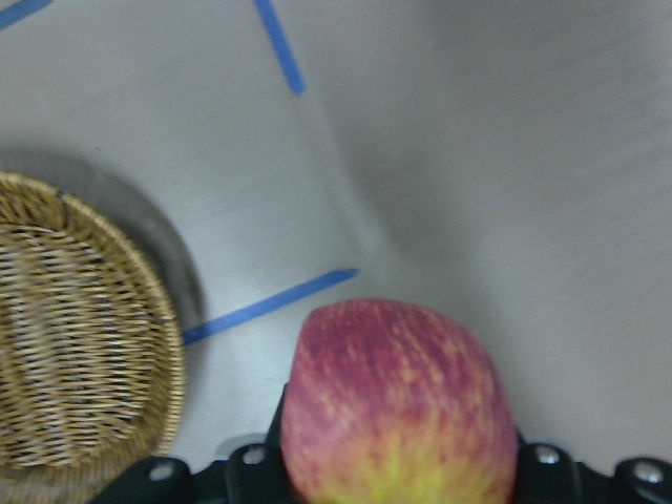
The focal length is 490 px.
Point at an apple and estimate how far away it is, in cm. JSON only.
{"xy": [397, 412], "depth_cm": 10.9}
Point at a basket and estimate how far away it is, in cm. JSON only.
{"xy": [91, 362], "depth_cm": 32.4}
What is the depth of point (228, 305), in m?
0.328
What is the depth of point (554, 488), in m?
0.102
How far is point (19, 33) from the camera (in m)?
0.299
